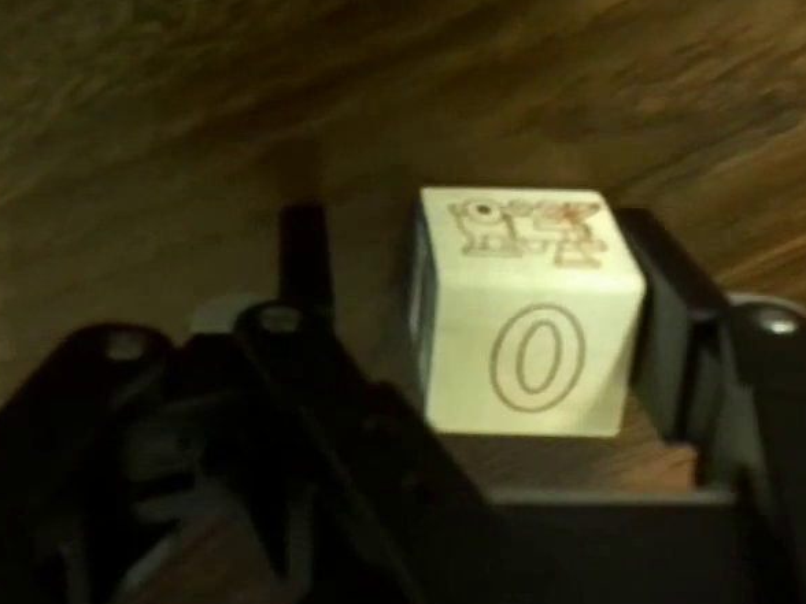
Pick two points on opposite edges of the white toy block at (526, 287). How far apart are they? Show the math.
Physical span ≈ 3.9 cm
Endpoints: (522, 435), (530, 190)
Span in the image = √((530 - 522)² + (435 - 190)²) = 245 px
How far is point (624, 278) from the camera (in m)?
0.144
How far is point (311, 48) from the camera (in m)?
0.160
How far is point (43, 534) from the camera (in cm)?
8.9
